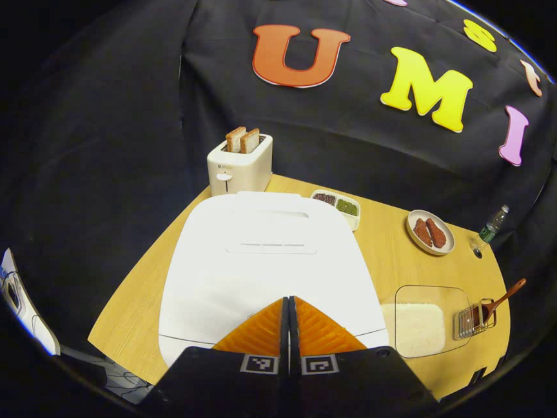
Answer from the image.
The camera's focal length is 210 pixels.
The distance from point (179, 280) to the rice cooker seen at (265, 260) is 9.6 cm.
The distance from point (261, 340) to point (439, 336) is 45.0 cm.
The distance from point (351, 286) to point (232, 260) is 12.9 cm.
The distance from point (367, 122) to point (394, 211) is 35.0 cm.
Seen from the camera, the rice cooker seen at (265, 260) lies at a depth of 21.7 cm.
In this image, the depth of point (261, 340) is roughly 9.1 cm.
